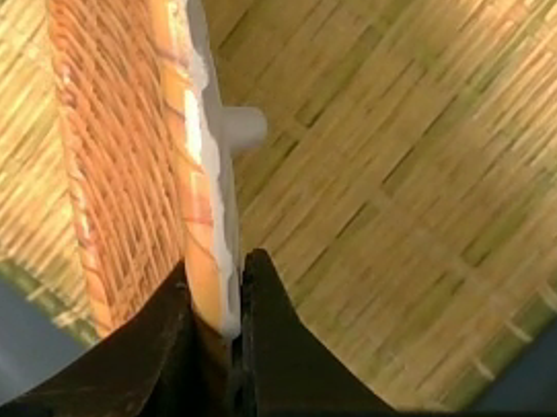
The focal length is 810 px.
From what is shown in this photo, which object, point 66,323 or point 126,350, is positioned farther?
point 66,323

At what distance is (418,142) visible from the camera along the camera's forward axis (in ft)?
0.810

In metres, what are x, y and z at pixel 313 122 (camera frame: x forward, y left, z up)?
(0.252, -0.011, 0.027)

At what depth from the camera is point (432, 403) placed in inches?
10.28

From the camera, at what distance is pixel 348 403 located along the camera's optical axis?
0.262 ft

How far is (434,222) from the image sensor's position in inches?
9.87

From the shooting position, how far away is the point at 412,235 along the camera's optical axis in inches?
9.95

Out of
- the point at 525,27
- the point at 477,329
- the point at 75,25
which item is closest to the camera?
the point at 75,25

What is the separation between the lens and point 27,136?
0.268 metres

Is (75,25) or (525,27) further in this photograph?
(525,27)

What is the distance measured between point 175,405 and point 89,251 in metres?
0.162

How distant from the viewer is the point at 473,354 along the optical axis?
0.256 meters

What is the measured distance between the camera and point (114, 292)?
217mm

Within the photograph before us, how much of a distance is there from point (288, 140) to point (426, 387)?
90 mm

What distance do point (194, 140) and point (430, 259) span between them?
6.25 inches

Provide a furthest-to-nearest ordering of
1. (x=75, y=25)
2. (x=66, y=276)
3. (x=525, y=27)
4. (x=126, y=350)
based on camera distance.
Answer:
(x=66, y=276), (x=525, y=27), (x=75, y=25), (x=126, y=350)

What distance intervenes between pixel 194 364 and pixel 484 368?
17.4cm

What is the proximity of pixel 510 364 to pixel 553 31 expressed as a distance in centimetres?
10.3

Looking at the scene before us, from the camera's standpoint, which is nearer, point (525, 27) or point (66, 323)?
point (525, 27)

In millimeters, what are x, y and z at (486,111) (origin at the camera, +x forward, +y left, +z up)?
(241, -62, 29)

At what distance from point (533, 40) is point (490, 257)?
67 millimetres

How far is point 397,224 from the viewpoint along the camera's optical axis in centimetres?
25.3

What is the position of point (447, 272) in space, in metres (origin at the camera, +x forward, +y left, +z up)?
(0.253, -0.052, -0.019)
